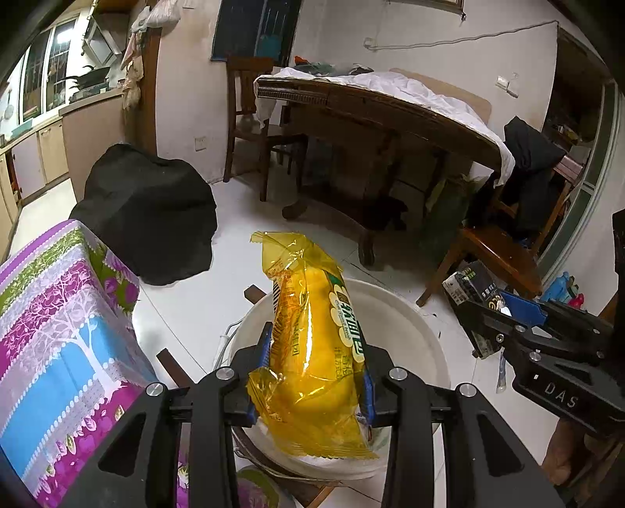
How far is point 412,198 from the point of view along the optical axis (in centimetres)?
149.4

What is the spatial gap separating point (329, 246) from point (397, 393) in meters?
1.113

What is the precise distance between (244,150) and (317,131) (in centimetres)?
100.7

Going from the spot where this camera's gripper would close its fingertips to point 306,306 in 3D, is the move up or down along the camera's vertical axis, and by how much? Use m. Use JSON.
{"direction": "up", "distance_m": 0.020}

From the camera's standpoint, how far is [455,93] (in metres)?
1.026

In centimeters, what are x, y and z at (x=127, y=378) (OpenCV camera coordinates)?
(-16.3, 9.7, 14.9)

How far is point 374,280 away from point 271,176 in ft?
3.859

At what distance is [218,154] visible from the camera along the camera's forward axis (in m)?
1.427

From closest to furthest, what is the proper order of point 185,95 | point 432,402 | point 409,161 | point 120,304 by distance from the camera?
point 432,402, point 120,304, point 185,95, point 409,161

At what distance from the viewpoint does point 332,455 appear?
0.276 ft

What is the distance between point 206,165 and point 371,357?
1.666 metres

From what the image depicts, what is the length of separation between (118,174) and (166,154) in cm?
38.0

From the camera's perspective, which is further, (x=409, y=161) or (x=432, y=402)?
(x=409, y=161)

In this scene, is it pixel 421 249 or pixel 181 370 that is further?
pixel 421 249

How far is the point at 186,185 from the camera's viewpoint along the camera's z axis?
1.003 meters

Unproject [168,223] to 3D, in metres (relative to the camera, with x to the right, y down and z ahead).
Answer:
(-0.629, -0.195, 0.910)

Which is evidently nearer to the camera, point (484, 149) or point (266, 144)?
point (484, 149)

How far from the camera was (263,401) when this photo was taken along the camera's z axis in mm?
77

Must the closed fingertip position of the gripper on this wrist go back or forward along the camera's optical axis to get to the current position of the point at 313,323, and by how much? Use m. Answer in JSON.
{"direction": "back", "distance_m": 0.041}

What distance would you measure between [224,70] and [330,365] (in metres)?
1.684

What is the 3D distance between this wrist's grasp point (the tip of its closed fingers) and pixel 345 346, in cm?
4.3

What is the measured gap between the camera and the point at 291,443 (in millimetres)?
86

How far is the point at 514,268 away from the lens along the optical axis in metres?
0.591

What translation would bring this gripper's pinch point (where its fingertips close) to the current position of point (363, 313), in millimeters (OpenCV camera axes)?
(71, 28, 191)

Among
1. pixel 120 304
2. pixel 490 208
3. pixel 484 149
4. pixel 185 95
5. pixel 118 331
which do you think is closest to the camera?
pixel 118 331

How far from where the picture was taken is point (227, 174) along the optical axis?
154.1cm

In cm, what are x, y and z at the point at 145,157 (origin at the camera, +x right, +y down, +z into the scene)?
(-90.2, -59.6, 96.5)
